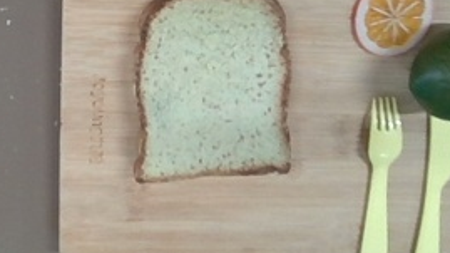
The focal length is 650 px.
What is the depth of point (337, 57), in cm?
47.0
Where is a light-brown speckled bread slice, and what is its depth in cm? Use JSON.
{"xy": [214, 62], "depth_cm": 45.7}
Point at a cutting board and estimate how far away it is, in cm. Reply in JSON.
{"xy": [303, 213], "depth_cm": 51.4}
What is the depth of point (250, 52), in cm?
45.2
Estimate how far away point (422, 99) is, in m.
0.447
